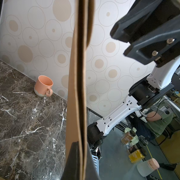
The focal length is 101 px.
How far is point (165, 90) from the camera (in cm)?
38.7
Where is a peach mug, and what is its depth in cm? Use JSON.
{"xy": [44, 85], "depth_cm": 55.7}
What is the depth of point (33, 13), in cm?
57.5
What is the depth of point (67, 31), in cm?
59.6
